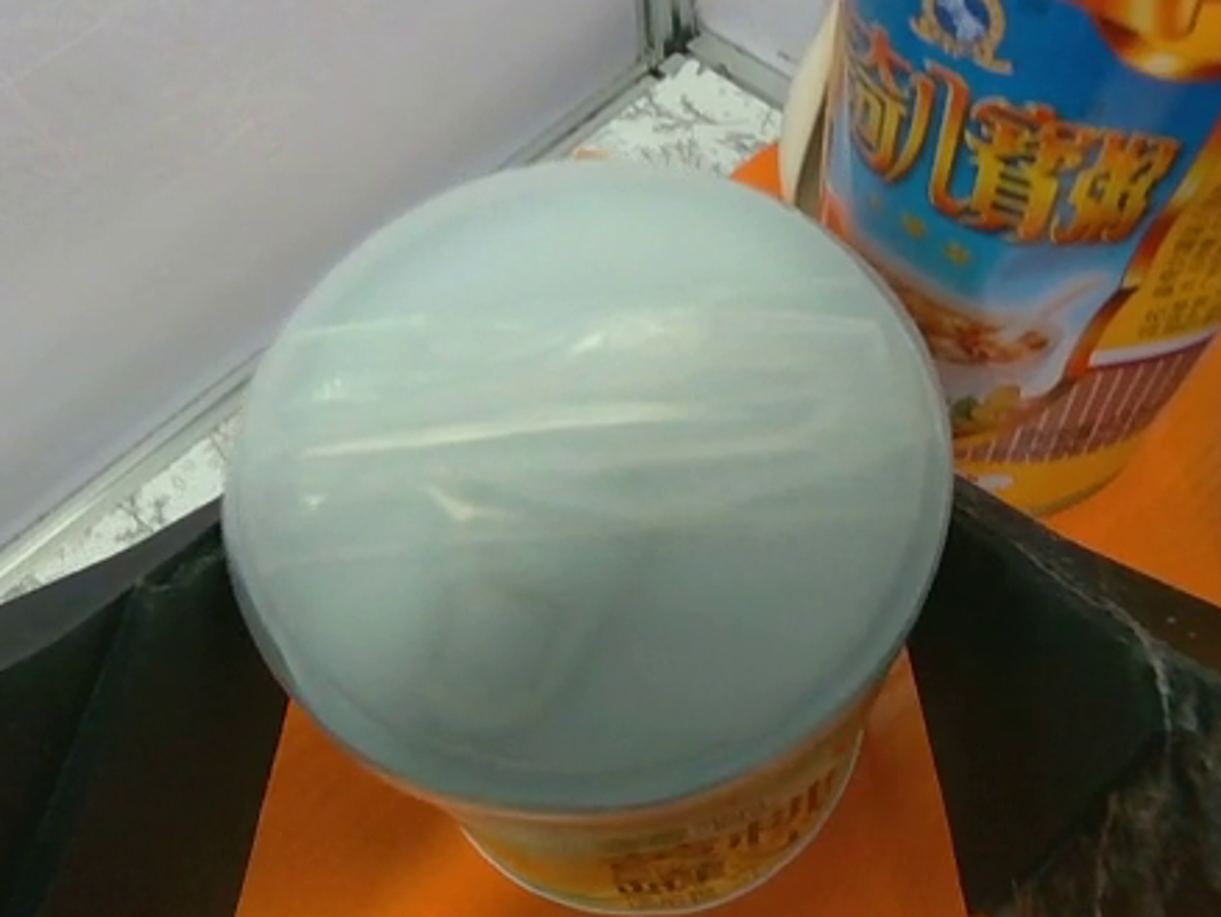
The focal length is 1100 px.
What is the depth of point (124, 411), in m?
0.66
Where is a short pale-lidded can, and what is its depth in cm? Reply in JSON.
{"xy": [586, 469], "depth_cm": 10.3}
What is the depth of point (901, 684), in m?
0.18
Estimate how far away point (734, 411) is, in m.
0.10
